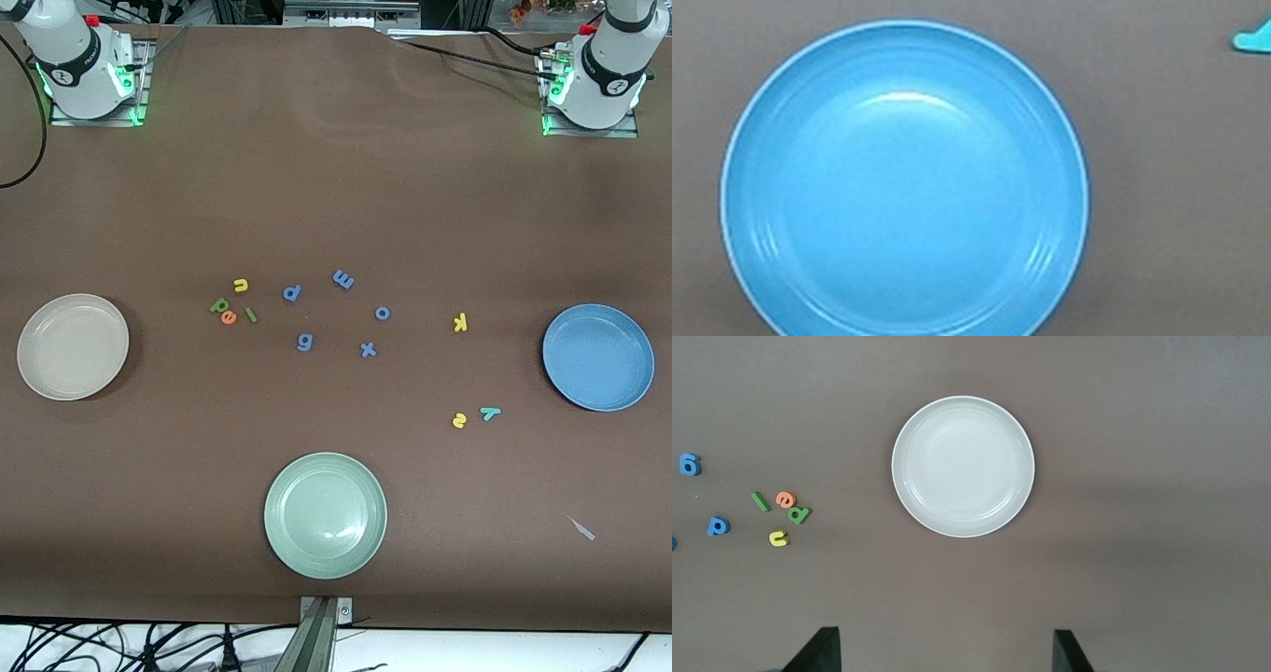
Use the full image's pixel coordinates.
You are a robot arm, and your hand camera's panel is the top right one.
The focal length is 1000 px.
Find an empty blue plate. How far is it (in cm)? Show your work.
Position in the image: (907, 201)
Edges: (719, 202), (1090, 202)
Size in pixels = 1090 − 719 = 371 px
True size ≈ 19.9 cm
Distance from the camera = focal length × true size ÷ size in pixels = 1000 × 19.9 ÷ 371 = 53.6 cm
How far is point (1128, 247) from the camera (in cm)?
55.8
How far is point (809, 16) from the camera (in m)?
0.550
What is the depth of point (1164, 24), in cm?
54.3
